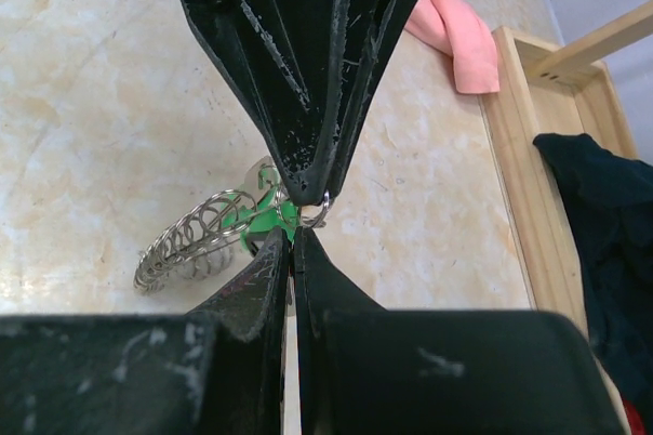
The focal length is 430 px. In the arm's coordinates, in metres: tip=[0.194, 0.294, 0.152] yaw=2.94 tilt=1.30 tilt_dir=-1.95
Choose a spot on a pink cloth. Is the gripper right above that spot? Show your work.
Pink cloth: pixel (442, 21)
Where the gripper would land: (179, 283)
Offset right in the picture ≈ 0.241 m
Offset up in the picture ≈ 0.288 m
Picture right, in the arm's axes = (cos(yaw), sin(yaw)) = (cos(2.94), sin(2.94)) = (-0.980, 0.200)
Picture up, in the arm's axes = (-sin(yaw), cos(yaw)) = (-0.200, -0.980)
Move = offset right × picture right + offset up × picture up = 0.241 × (-0.980, 0.200) + 0.288 × (-0.200, -0.980) = (-0.294, -0.234) m
Goal = tip + move = (0.194, 0.294) + (-0.294, -0.234) = (-0.100, 0.060) m
Length of the move = √((-0.294)² + (-0.234)²) = 0.376 m
Lined up (within 0.02 m)? 0.376 ≥ 0.02, so no
